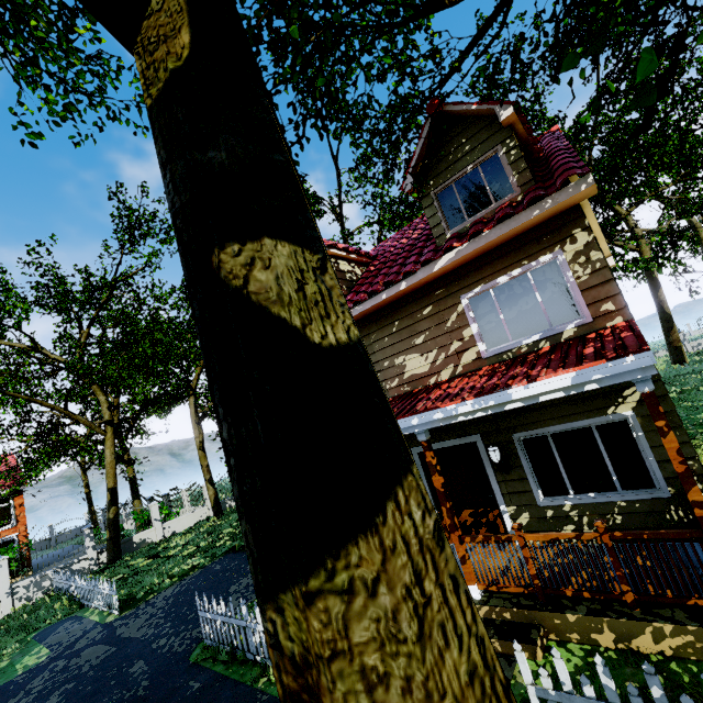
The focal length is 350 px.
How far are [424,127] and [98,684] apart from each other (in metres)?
13.9

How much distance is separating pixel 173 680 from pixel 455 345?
877 cm

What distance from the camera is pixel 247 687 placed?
603cm

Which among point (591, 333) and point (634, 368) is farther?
point (591, 333)

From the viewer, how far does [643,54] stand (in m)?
1.11

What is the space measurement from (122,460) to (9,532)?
916 cm

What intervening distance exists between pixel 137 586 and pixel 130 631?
3.36 m

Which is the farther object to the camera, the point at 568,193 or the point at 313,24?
the point at 568,193

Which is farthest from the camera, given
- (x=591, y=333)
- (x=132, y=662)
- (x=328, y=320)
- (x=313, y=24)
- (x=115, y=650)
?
(x=115, y=650)

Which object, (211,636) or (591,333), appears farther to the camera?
(211,636)

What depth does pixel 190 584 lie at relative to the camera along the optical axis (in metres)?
11.9

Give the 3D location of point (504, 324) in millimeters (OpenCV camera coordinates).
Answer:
(3058, -537, 7016)

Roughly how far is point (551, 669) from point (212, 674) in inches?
237

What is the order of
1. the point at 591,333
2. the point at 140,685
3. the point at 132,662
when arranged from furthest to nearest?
1. the point at 132,662
2. the point at 140,685
3. the point at 591,333

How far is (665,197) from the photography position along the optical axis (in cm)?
2122

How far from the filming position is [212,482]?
2214 centimetres

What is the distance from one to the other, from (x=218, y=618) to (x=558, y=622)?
647 centimetres

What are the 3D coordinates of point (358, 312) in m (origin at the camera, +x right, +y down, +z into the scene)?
(0.18, -0.96, 8.63)

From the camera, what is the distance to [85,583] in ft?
44.4

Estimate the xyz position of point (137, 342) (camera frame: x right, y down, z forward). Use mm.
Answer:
(-12508, -547, 20578)

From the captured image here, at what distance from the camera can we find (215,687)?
6285 mm

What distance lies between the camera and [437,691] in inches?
33.6

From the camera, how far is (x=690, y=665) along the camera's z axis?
396cm
